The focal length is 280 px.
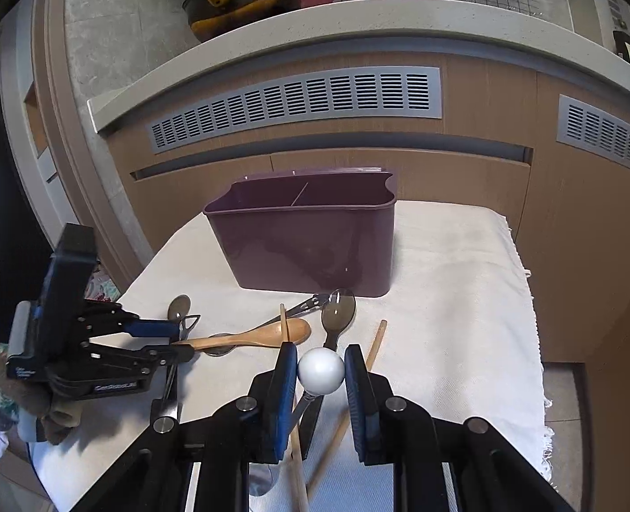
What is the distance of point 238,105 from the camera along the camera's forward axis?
417mm

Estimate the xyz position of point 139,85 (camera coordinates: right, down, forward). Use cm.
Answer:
(-36.2, -36.5, 40.3)

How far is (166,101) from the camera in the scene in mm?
447

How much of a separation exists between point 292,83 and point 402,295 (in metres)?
0.35

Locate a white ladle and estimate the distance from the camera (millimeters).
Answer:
(321, 370), 102 millimeters

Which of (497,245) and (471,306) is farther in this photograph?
(497,245)

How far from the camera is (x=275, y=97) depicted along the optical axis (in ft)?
1.29

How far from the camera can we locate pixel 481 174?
35.7cm

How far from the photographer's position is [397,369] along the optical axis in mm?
201

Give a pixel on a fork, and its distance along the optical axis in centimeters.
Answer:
(303,307), 27.6 centimeters

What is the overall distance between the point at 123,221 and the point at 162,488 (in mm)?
823

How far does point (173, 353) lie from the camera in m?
0.21

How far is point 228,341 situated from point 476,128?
0.42 metres

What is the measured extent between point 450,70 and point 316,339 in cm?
38.7

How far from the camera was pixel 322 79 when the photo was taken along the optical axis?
35.5 cm

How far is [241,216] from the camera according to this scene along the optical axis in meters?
0.25

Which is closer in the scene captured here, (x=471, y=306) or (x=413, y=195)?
(x=471, y=306)

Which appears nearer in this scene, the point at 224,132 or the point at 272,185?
the point at 272,185

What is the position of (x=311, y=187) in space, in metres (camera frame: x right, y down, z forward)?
(-0.004, -0.075, 0.294)
